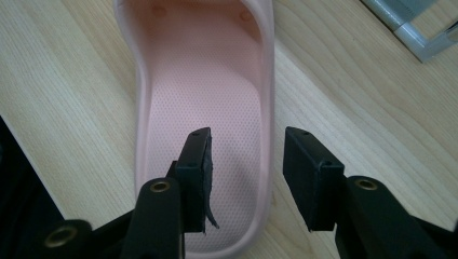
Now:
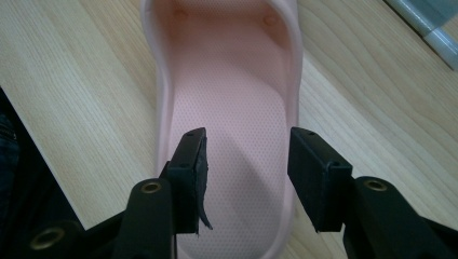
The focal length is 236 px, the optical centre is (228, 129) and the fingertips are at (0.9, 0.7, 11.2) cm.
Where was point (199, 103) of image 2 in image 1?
[177, 96]
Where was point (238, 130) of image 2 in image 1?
[216, 122]
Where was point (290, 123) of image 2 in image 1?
[264, 114]
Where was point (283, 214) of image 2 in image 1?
[258, 200]
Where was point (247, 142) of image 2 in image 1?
[225, 136]
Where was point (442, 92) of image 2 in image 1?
[412, 83]
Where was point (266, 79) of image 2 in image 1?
[242, 72]
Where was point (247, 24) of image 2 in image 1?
[224, 20]
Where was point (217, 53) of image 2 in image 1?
[194, 48]
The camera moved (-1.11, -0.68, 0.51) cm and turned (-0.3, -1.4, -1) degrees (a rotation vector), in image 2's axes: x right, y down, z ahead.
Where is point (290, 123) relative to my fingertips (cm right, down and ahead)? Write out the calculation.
Same point in image 1: (264, 114)
Lens distortion: small
With the camera's turn undone = (264, 114) rotated by (0.3, 1.4, 1) degrees = (270, 113)
Parallax in x = 270 - 290 = -20 px
Pixels from centre = 270 - 228 = 42 px
Depth = (focal length × move right - pixels from centre × move ahead) / parallax = (236 × (-1.11) - 42 × 0.51) / (-20) = (-261.96 - 21.42) / (-20) = -283.38 / (-20) = 14.2 cm
Right of the camera = (x - centre x) × depth / focal length = (290 - 228) × 14.2 / 236 = 3.7 cm
Down from the camera = (y - centre y) × depth / focal length = (123 - 129) × 14.2 / 236 = -0.4 cm
From the fingertips = (right, down, depth) - fingertips = (3.7, -0.4, 14.2) - (0.9, 0.7, 11.2) = (2.8, -1.1, 3.0) cm
Would closing now pinch that exact spot? no
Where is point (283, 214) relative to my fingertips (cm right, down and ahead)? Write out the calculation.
Same point in image 1: (258, 200)
Lens distortion: small
With the camera's turn undone = (258, 200) rotated by (0.3, 1.4, 1) degrees = (263, 199)
Parallax in x = 263 - 283 = -20 px
Pixels from centre = 263 - 228 = 35 px
Depth = (focal length × move right - pixels from centre × move ahead) / parallax = (236 × (-1.11) - 35 × 0.51) / (-20) = (-261.96 - 17.85) / (-20) = -279.81 / (-20) = 14.0 cm
Right of the camera = (x - centre x) × depth / focal length = (283 - 228) × 14.0 / 236 = 3.3 cm
Down from the camera = (y - centre y) × depth / focal length = (214 - 129) × 14.0 / 236 = 5.0 cm
From the fingertips = (right, down, depth) - fingertips = (3.3, 5.0, 14.0) - (0.9, 0.7, 11.2) = (2.4, 4.3, 2.8) cm
Would closing now pinch that exact spot? no
